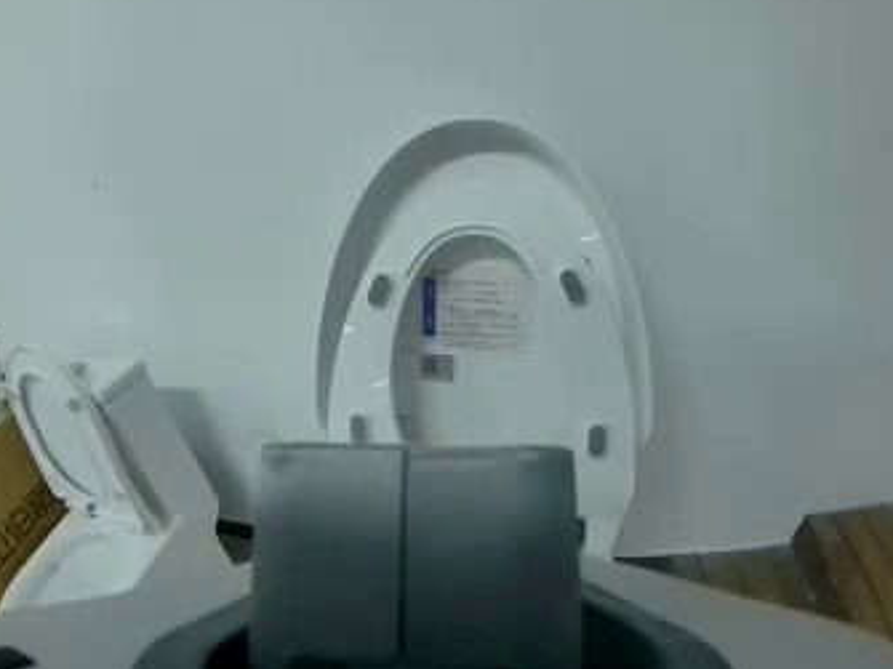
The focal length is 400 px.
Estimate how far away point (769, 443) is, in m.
0.66
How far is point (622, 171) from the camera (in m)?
0.48
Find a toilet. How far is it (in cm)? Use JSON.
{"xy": [491, 323], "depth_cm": 51.9}
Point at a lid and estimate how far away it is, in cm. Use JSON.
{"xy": [89, 478], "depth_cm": 65.3}
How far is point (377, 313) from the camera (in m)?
0.49
